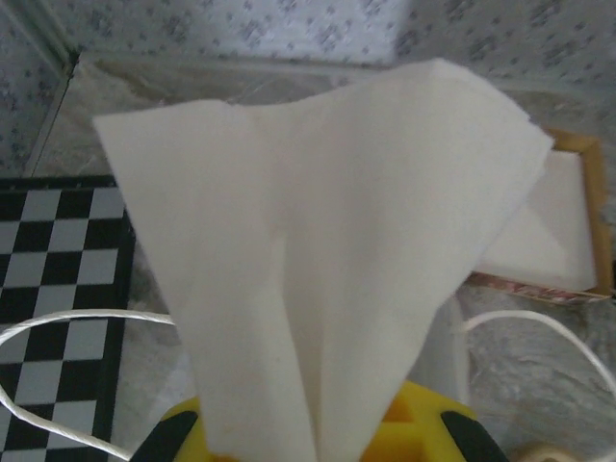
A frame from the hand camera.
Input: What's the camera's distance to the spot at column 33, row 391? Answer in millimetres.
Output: approximately 372 millimetres
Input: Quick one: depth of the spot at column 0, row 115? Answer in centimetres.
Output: approximately 51.7 centimetres
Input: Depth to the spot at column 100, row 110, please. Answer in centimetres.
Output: approximately 55.3 centimetres
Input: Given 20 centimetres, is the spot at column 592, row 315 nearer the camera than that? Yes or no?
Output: no
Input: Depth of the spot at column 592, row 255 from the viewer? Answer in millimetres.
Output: approximately 448 millimetres
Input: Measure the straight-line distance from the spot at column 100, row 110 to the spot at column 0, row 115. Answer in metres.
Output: approximately 0.125 metres
